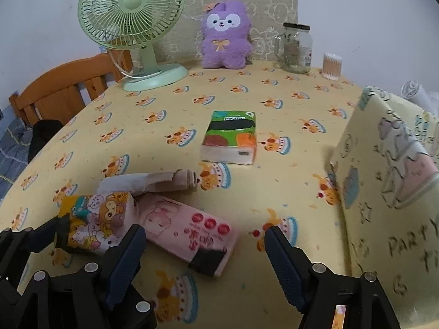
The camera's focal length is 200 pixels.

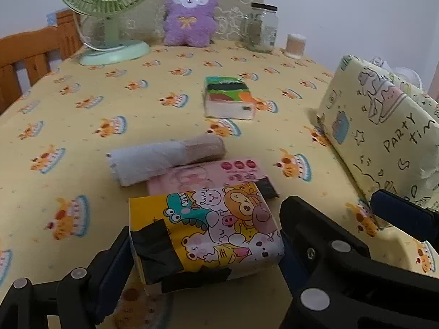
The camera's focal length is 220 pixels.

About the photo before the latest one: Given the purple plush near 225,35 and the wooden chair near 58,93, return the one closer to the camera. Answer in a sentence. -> Of the wooden chair near 58,93 and the purple plush near 225,35, the one nearer the lens is the purple plush.
